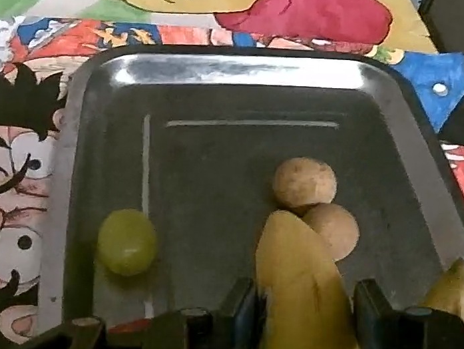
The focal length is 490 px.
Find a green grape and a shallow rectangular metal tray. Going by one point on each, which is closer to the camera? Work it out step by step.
Green grape: pixel (124, 237), depth ≈ 18.9 cm
Shallow rectangular metal tray: pixel (180, 134), depth ≈ 25.7 cm
Depths: 18.9 < 25.7
Answer: green grape
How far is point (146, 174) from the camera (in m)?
0.234
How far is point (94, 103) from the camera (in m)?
0.250
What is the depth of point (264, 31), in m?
0.354
